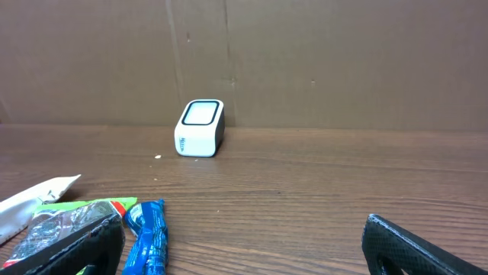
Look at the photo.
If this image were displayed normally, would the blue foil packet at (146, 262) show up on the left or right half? left
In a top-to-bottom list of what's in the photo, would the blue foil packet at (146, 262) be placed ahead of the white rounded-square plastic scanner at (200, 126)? no
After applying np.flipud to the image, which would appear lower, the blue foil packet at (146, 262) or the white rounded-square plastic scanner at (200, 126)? the white rounded-square plastic scanner
